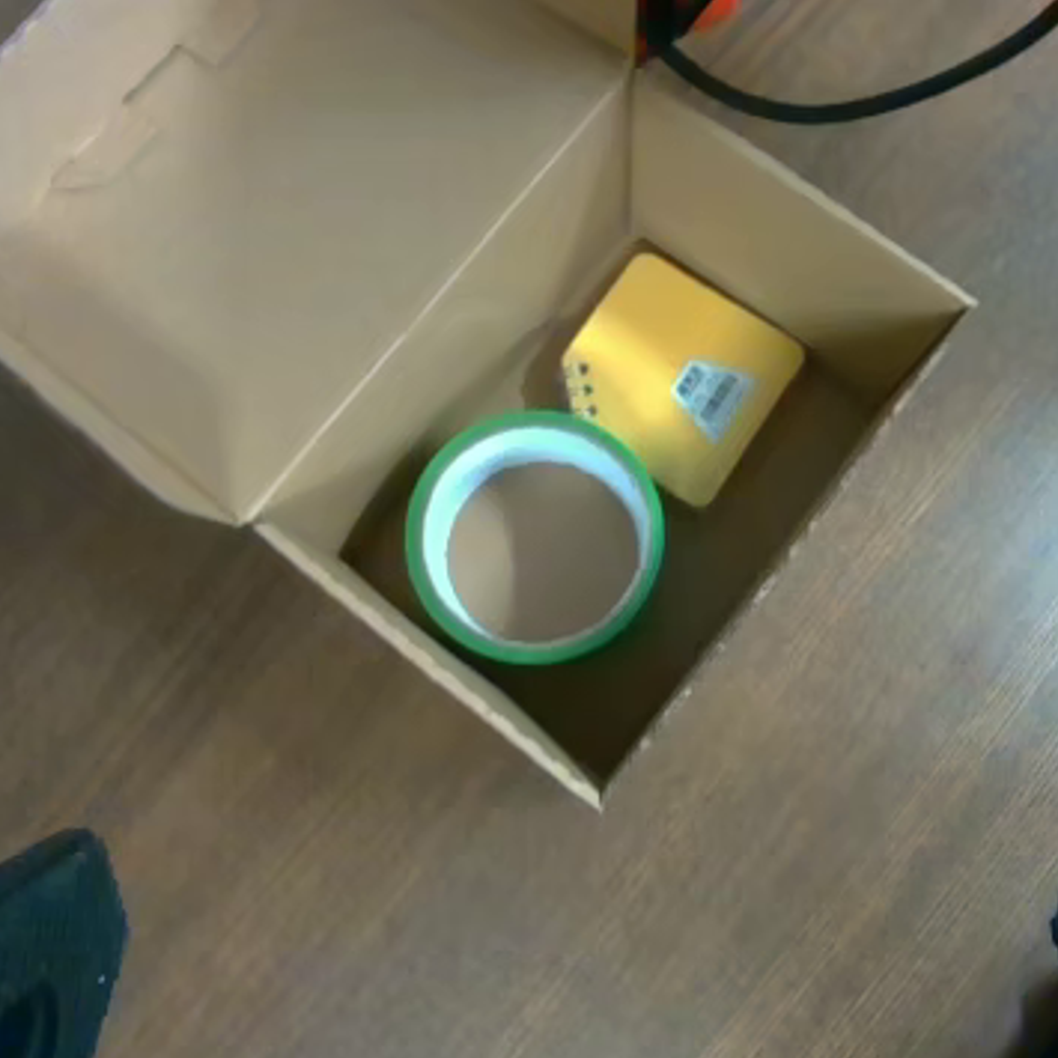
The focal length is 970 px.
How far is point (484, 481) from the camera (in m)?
0.39
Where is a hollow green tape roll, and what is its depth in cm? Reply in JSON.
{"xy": [523, 439], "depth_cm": 34.3}
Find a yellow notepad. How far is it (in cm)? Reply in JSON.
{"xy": [680, 365], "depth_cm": 38.1}
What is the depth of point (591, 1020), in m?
0.35
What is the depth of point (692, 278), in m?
0.40
